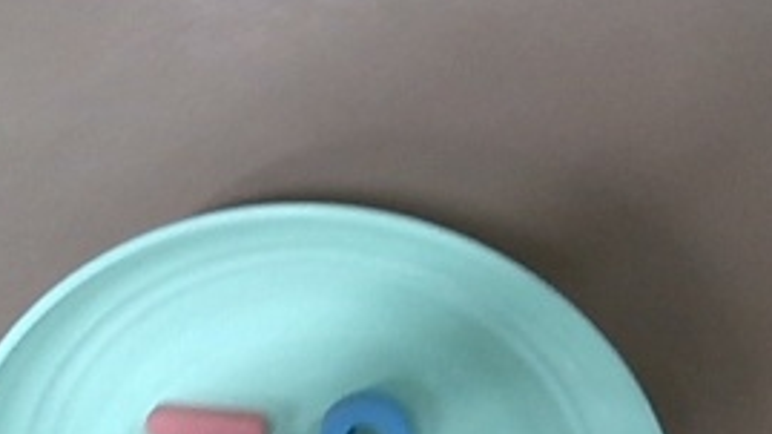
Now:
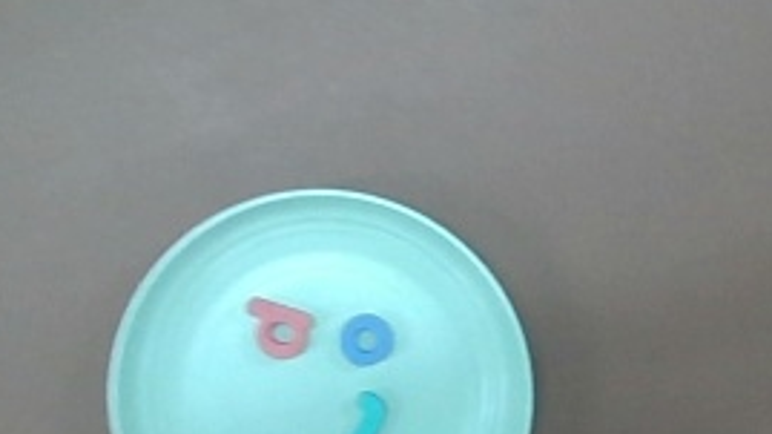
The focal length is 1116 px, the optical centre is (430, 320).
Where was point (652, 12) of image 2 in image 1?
out of view
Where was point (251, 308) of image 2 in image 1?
[157, 426]
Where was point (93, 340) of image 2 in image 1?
out of view
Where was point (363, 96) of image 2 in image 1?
[265, 4]
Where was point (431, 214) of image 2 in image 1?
[437, 193]
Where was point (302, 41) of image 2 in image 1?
out of view
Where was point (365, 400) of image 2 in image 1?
out of view
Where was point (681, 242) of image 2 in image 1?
out of view
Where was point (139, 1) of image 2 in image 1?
out of view
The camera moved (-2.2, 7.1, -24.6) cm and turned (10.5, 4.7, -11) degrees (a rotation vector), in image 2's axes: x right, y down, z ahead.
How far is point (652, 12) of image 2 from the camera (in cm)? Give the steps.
Same point in image 1: out of view, so can't triangulate
Depth by eye: about 53.8 cm
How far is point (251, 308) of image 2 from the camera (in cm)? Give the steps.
Same point in image 1: (157, 426)
Lens distortion: small
Without the rotation = (157, 426) rotated by (-10.5, -4.7, 11) degrees = (11, 575)
Disparity in y = 575 - 308 = 267 px
Pixels from centre = 575 - 320 = 255 px
Depth = (focal length * move down - pixels from centre * move ahead) / disparity = (1116 * 7.1 - 255 * (-24.6)) / 267 = (7923.6 - (-6273)) / 267 = 14196.6 / 267 = 53.2 cm
